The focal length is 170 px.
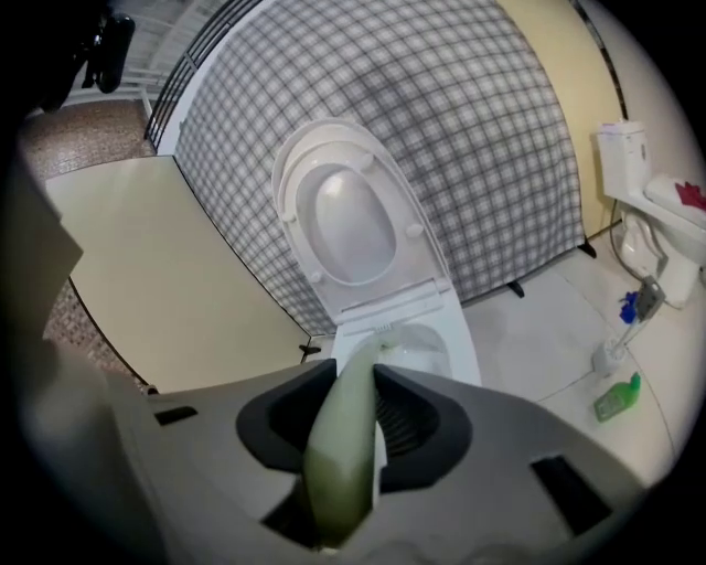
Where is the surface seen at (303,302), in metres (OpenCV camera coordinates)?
(-0.331, 0.149, 1.053)

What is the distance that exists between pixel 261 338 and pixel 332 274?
0.804 metres

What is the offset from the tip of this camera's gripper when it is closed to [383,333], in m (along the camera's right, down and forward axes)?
(0.088, 0.098, 0.344)

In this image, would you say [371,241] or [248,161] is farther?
[248,161]

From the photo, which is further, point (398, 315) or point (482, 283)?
point (482, 283)

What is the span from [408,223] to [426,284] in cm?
16.9

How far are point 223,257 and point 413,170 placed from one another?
1.142 meters

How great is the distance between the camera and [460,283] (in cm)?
72.1

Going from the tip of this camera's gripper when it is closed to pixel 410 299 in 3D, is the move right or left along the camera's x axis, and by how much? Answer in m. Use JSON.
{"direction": "right", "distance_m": 0.158}

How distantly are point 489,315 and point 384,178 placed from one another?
789mm

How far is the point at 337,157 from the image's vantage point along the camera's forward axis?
32.9 cm

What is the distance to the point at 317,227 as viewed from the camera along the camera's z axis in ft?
1.579

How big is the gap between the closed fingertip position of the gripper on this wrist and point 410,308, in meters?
0.352

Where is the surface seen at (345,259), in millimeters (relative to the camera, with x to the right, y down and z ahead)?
(-27, -62, 507)

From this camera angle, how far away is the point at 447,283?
1.304ft

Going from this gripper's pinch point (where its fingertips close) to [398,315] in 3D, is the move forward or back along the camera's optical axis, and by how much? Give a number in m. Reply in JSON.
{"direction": "forward", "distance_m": 0.324}

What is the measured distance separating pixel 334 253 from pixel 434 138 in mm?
519

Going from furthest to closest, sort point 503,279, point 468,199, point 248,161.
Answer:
1. point 503,279
2. point 248,161
3. point 468,199

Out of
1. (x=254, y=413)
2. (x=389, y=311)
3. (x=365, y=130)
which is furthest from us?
(x=389, y=311)

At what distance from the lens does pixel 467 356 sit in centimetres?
25.7

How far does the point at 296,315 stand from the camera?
1.186 m

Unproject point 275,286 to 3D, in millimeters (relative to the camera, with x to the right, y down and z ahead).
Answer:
(-536, 42, 1058)

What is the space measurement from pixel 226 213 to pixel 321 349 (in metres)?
1.107

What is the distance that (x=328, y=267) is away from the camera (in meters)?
0.481

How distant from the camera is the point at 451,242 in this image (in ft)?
2.055

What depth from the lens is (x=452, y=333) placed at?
31.2 cm

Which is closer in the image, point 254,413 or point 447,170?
point 254,413
